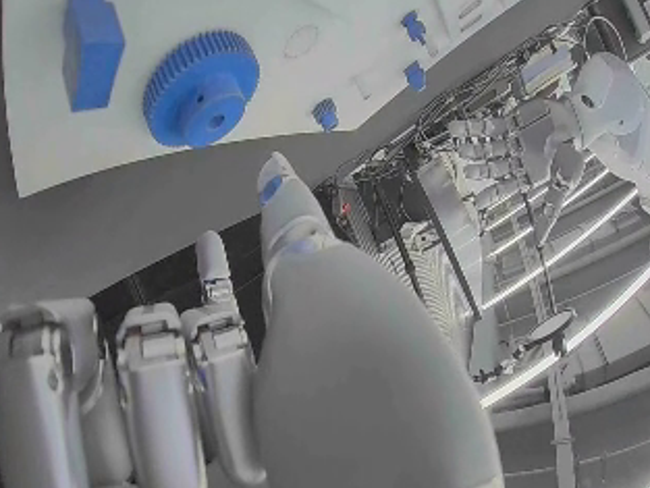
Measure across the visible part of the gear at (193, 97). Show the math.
Actual size ≈ 5.5 cm
Endpoints: (154, 137), (246, 45)
Size in pixels = sqrt((246 - 154)^2 + (137 - 45)^2) = 130 px
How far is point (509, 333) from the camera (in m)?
3.62
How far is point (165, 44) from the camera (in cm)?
9.1
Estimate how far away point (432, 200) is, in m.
0.64
